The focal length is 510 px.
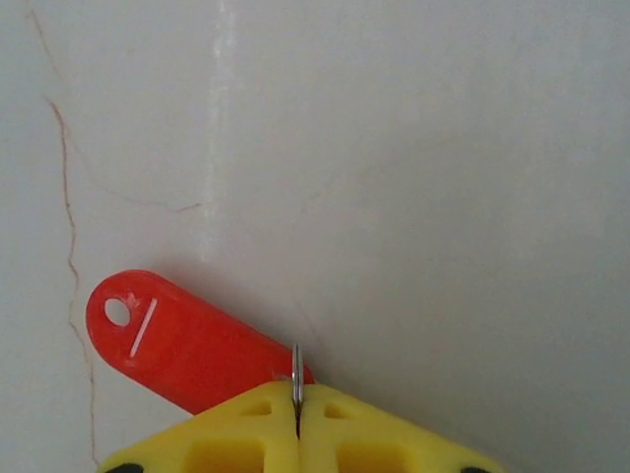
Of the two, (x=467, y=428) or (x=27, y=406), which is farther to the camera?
(x=27, y=406)

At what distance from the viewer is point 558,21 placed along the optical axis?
85mm

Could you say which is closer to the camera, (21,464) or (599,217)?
(599,217)

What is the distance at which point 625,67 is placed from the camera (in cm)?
8.3

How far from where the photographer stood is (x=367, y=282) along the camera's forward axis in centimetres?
9.6

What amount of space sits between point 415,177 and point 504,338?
0.033 m

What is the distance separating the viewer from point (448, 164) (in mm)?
91

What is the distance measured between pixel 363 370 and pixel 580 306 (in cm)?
4.0

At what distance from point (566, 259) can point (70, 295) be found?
3.94 inches

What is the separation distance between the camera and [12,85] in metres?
0.107

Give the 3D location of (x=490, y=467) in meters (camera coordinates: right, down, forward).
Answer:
(0.022, 0.029, 0.065)

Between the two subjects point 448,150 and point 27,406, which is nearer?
point 448,150

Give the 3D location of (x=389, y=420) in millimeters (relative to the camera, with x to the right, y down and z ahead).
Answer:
(11, 28, 77)

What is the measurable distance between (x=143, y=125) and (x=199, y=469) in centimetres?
6.7

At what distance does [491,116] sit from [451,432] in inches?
2.28

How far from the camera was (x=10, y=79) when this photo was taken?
107 millimetres

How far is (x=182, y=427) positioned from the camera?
73 mm

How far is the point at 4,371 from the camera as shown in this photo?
11.6 centimetres

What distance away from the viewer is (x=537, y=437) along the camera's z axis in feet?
0.304

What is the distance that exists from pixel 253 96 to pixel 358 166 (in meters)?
0.025

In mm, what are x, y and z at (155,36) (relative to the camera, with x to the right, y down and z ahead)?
(-32, -40, 99)
